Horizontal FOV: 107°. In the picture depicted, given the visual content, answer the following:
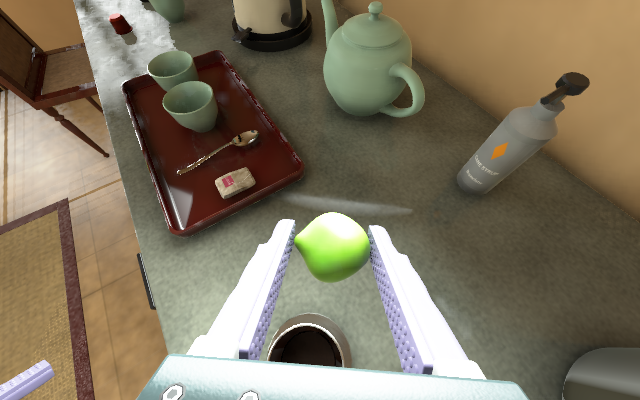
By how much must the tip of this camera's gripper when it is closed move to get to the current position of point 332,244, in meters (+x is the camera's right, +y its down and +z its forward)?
(-0.001, 0.001, -0.034)

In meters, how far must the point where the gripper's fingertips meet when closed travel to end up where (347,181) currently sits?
0.205

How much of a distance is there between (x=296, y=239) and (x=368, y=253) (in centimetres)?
4.4

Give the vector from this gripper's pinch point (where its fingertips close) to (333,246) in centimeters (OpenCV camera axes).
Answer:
(0.0, 0.2, -3.4)

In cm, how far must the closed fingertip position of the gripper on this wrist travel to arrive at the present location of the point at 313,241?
2.9

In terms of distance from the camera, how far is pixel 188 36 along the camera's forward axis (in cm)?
55.8

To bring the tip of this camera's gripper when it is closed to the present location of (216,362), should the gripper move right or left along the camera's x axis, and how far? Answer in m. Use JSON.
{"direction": "left", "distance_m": 0.031}

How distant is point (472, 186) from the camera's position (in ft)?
1.092

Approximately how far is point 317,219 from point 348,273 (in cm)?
3.7

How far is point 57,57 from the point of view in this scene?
4.340 ft

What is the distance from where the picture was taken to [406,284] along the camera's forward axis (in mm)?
102

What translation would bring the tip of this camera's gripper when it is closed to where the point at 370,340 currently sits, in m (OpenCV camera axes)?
(0.048, 0.132, 0.098)

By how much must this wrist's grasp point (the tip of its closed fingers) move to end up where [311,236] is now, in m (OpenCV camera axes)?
(-0.013, -0.002, -0.025)

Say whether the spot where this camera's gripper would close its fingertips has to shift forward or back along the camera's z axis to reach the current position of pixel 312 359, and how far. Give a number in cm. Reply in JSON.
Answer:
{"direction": "forward", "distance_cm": 7.5}

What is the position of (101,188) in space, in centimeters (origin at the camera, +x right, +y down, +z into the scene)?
(-130.4, -6.9, 143.3)

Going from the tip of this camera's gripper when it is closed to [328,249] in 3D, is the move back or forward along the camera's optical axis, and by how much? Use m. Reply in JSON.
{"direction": "back", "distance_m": 0.034}

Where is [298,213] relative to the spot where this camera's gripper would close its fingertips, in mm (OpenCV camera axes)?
(-38, -4, 172)

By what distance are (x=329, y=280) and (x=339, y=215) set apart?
39mm

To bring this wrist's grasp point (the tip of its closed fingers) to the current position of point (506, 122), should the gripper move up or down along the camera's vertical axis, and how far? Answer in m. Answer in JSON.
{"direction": "up", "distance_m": 0.107}

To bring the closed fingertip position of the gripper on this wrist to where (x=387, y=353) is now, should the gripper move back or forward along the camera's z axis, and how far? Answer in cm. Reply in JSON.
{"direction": "forward", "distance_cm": 9.2}
